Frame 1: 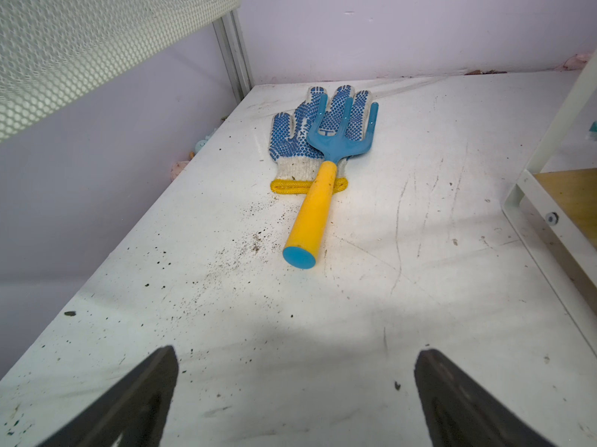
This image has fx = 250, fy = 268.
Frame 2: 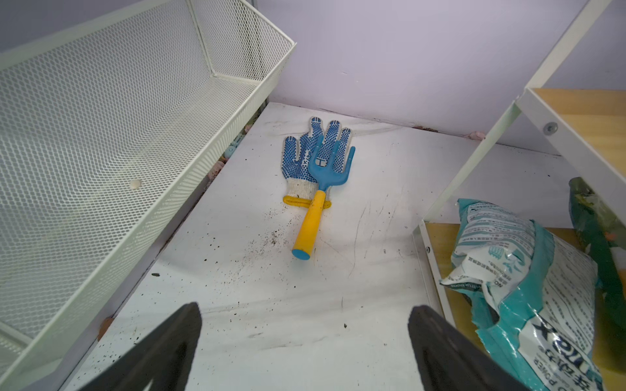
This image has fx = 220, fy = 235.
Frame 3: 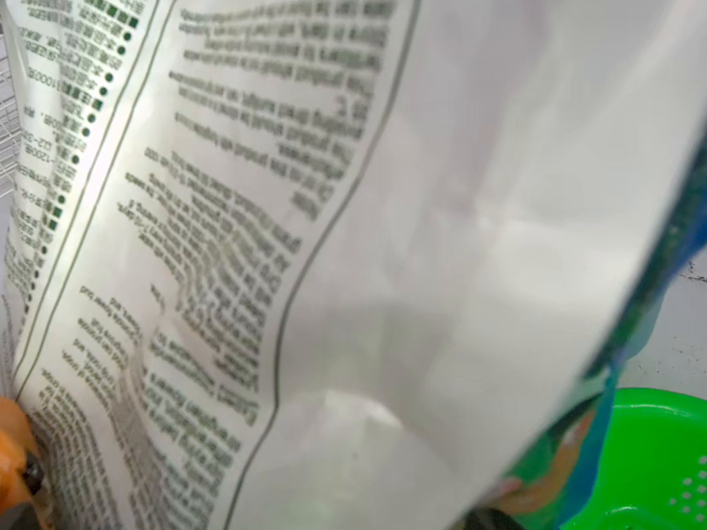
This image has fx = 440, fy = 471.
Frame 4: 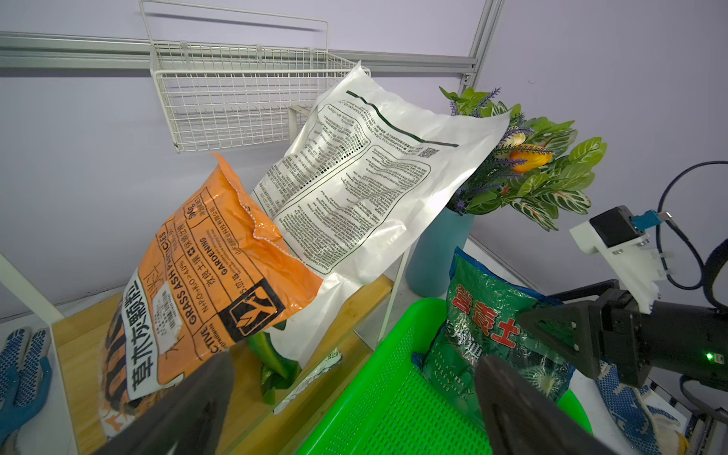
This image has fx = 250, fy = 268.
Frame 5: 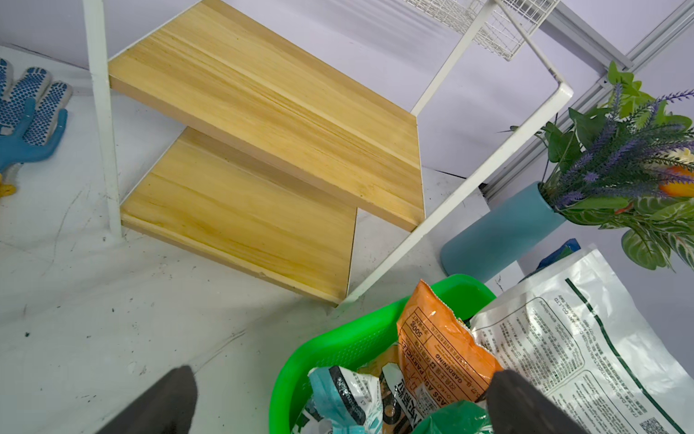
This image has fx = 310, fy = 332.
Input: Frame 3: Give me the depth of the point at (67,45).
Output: It's roughly 4.2 inches from the lens.
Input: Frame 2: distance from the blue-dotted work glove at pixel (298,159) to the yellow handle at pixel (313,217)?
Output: The distance is about 5.2 inches.
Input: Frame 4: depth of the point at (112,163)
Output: About 15.8 inches.
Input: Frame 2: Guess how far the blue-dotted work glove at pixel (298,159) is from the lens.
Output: Around 15.9 inches.
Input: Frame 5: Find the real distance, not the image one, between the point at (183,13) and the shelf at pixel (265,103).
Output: About 5.2 inches.
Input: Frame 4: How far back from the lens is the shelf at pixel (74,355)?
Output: That's 8.9 inches.
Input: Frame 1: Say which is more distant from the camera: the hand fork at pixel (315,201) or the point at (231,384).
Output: The hand fork at pixel (315,201) is deeper.
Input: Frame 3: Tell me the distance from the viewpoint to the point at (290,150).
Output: Roughly 2.8 inches from the viewpoint.
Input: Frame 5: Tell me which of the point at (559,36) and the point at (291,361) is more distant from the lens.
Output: The point at (559,36) is the farther one.
